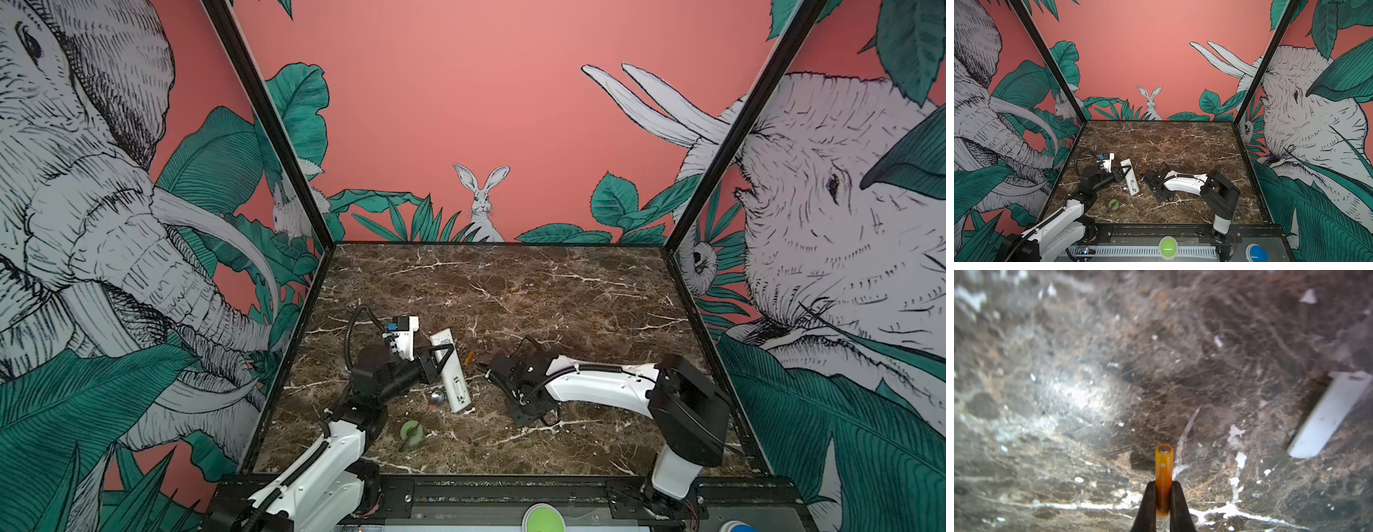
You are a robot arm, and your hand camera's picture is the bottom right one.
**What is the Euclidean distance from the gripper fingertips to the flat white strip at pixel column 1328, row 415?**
4.6 inches

